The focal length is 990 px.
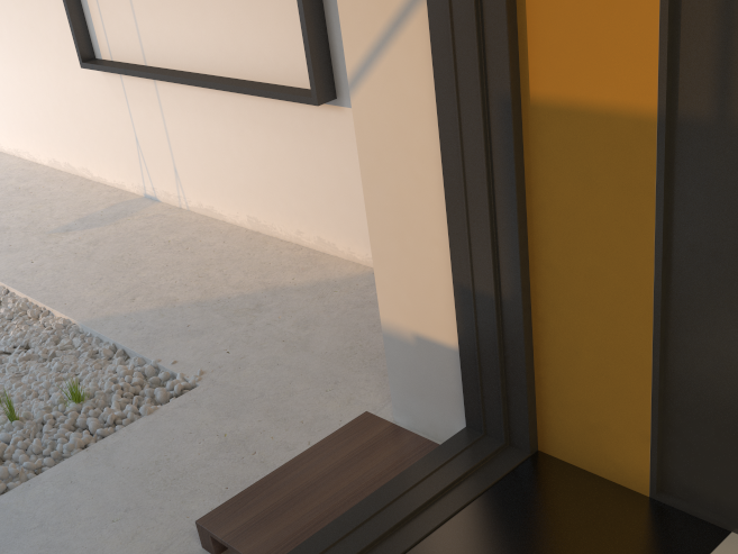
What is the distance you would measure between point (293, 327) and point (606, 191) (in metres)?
1.94

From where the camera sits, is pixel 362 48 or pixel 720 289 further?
pixel 362 48

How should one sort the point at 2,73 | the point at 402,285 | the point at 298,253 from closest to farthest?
the point at 402,285, the point at 298,253, the point at 2,73

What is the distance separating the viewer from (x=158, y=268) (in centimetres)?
478

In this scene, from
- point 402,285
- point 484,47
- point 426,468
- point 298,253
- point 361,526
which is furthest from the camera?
point 298,253

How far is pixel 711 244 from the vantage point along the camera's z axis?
87.6 inches

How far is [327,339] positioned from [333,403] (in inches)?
18.8

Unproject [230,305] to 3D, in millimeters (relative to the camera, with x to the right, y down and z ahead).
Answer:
(-602, 123, 4308)

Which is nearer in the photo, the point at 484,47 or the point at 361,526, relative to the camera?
the point at 484,47

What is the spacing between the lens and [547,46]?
2.32 metres

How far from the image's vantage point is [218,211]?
5227 mm

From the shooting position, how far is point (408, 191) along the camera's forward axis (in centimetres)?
284

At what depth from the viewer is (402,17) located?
103 inches

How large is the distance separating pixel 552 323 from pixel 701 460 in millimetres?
507

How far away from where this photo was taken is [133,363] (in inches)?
158

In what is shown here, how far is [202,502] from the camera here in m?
3.05

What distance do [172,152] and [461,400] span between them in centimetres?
284

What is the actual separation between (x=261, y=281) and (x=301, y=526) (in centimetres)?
191

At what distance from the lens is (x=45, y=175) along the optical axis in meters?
6.37

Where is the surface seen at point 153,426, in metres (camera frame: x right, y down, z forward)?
(-0.77, 0.53, 3.49)

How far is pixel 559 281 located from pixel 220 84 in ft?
8.15

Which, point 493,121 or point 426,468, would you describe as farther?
point 426,468

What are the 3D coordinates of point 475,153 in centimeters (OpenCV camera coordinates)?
(27, -31, 254)
